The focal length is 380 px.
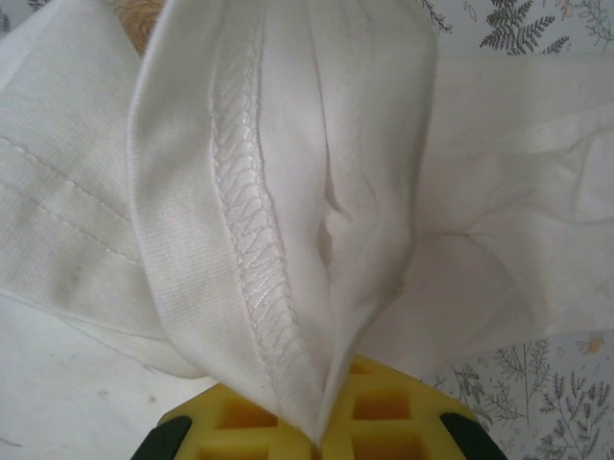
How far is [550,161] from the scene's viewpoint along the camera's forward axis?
25.4 centimetres

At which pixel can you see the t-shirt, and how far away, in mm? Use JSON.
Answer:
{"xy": [288, 144], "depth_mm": 84}

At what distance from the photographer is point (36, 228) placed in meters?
0.070

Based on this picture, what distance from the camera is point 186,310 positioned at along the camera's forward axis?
68 millimetres

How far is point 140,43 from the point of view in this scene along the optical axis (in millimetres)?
163

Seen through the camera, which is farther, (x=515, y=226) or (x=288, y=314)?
(x=515, y=226)

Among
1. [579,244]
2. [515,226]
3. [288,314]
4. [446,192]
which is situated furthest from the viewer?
[579,244]

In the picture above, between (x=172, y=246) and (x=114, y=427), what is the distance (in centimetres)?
8.7

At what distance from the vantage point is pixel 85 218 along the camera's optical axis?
75 millimetres

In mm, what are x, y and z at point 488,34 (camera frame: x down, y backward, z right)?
(-117, -221, 107)

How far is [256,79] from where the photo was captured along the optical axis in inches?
3.26

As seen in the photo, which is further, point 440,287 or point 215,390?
point 440,287

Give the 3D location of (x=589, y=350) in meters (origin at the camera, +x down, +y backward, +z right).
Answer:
(0.098, -0.302, 0.228)

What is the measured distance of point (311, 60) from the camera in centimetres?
9.4

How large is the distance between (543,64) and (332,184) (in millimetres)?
227

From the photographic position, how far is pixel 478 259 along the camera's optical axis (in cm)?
24.7

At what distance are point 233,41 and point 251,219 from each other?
1.63 inches

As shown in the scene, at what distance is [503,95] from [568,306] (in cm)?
17.1
